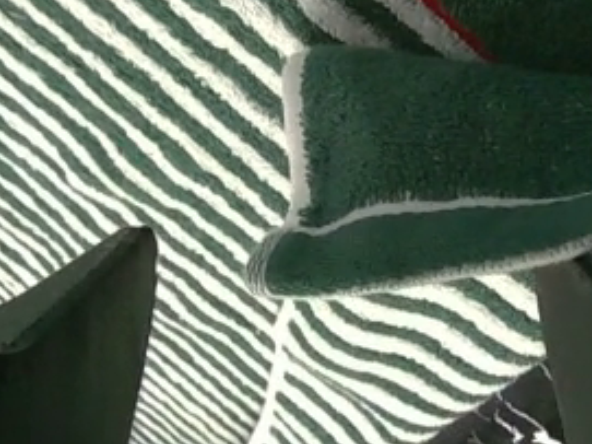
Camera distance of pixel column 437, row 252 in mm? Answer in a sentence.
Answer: The z-distance from the camera to pixel column 437, row 252 is 144 millimeters.
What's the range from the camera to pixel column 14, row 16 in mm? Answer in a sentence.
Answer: In this image, the depth of pixel column 14, row 16 is roughly 257 millimeters.
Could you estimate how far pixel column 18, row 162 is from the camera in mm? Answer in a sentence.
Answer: Looking through the camera, pixel column 18, row 162 is about 327 millimeters away.
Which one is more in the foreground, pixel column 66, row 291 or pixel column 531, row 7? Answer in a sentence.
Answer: Of pixel column 66, row 291 and pixel column 531, row 7, the one in front from the camera's view is pixel column 66, row 291.
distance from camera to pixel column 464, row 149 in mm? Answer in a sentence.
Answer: From the viewpoint of this photo, pixel column 464, row 149 is 156 millimeters away.
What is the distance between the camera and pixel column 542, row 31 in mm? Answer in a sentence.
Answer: Pixel column 542, row 31 has a depth from the camera of 163 millimeters.
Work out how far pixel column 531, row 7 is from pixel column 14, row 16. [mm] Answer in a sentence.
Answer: The segment joining pixel column 531, row 7 and pixel column 14, row 16 has a length of 163 millimeters.
